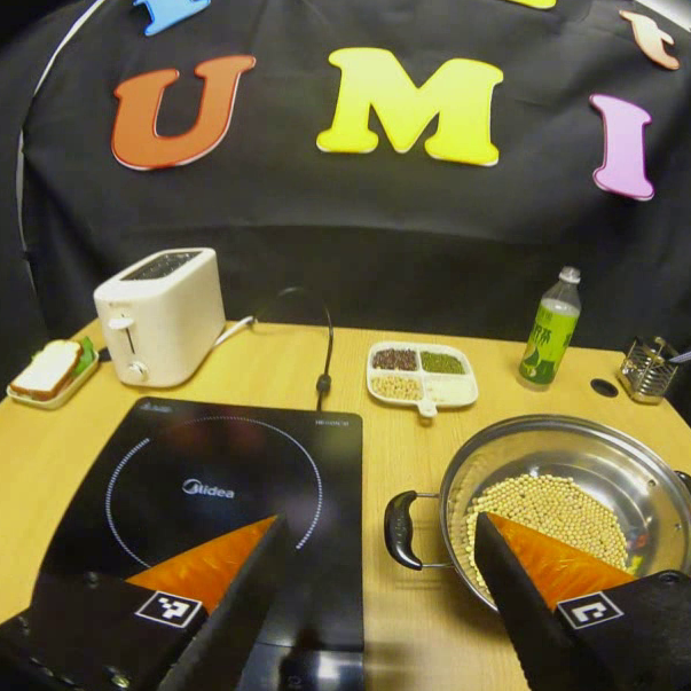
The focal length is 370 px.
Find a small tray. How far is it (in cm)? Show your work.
Location: (448, 390)
Edge pixels: (367, 376), (476, 383)
Apparent size = sqrt((476 - 367)**2 + (383 - 376)**2) = 109 px
Real size ~ 15.3 cm
Distance from the camera = focal length * real size / apparent size = 370 * 15.3 / 109 = 51.9 cm
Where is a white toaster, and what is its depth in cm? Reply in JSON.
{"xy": [158, 304], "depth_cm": 37.1}
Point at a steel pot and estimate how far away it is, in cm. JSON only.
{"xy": [529, 445], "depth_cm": 34.7}
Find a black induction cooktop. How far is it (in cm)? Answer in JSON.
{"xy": [204, 468], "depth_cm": 28.1}
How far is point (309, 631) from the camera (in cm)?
16.9
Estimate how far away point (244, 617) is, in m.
0.078
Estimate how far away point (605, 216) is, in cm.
62.5
